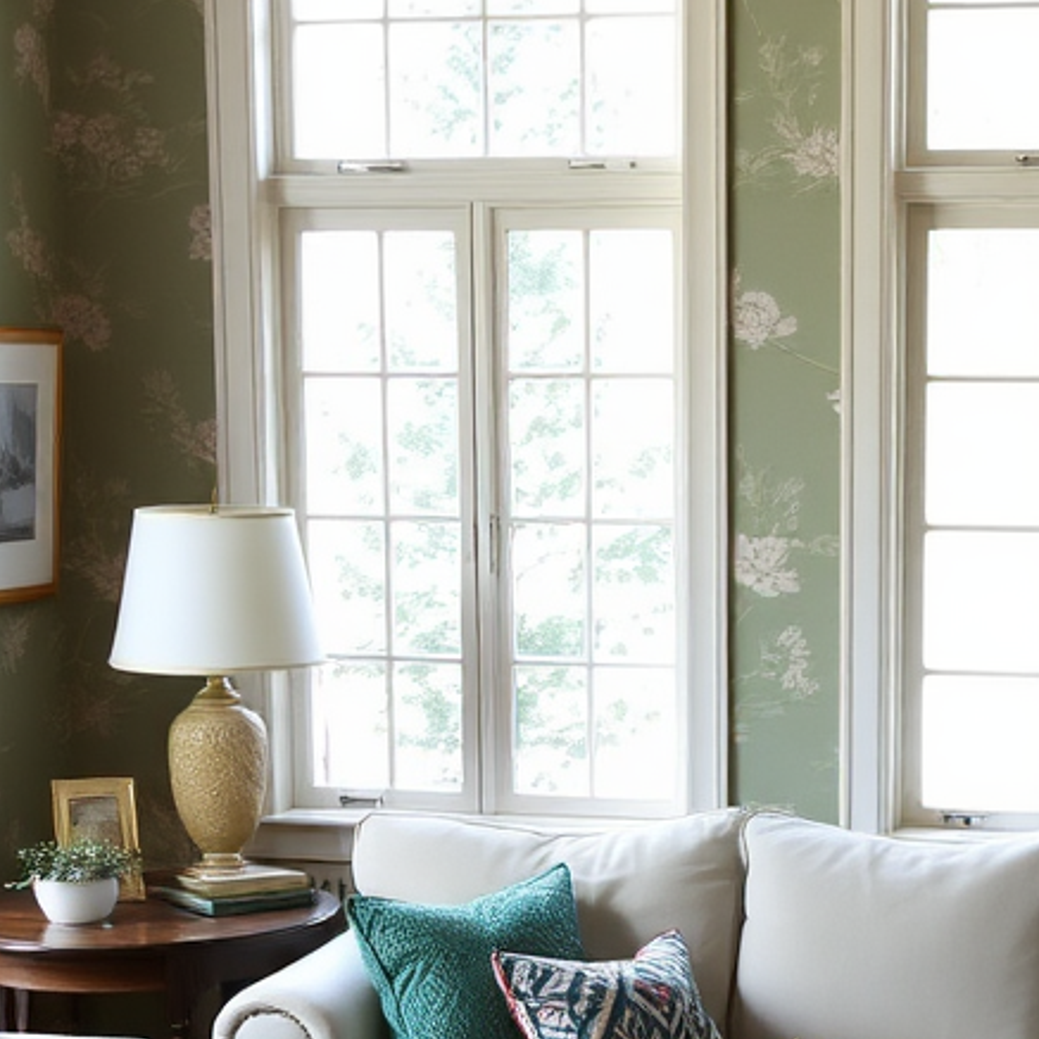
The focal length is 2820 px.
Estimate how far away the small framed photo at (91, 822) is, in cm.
549.6
